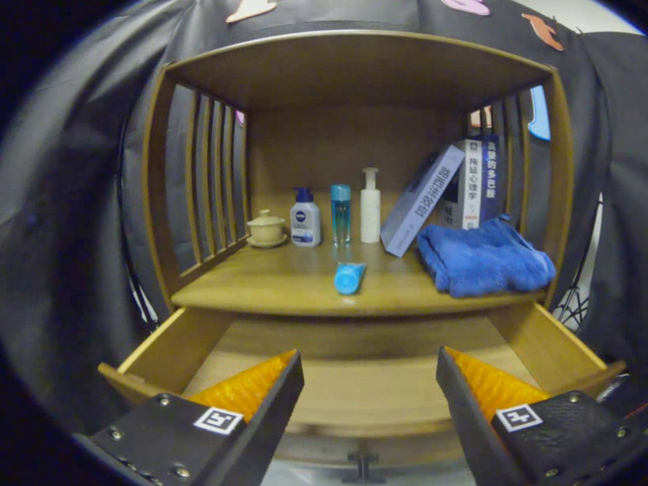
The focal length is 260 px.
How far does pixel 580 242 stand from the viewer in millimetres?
615

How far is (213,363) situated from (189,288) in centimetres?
13.3

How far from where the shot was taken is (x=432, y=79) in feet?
1.103

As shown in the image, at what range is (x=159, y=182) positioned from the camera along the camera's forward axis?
0.296 metres

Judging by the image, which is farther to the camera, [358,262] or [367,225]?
[367,225]

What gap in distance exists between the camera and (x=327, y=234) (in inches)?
24.79

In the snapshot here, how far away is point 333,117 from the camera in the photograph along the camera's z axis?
22.10 inches

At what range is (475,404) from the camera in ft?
0.240

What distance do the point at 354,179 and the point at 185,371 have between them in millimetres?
552

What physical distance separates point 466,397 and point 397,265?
0.370 metres

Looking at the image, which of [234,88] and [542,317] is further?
[234,88]

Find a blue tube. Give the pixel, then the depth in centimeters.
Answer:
[349, 277], 33.5 centimeters

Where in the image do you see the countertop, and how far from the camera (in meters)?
(270, 286), 0.376 meters

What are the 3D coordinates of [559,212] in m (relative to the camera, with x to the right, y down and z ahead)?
(0.305, -0.053, 0.243)

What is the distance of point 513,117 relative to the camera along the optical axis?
33.0 cm

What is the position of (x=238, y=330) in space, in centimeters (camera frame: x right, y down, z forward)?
(-15.6, 17.3, 42.8)

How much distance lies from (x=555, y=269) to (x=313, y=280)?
1.152 feet

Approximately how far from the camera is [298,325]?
442 mm

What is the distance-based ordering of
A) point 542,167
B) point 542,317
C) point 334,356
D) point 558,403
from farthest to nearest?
point 542,167 > point 334,356 > point 542,317 > point 558,403
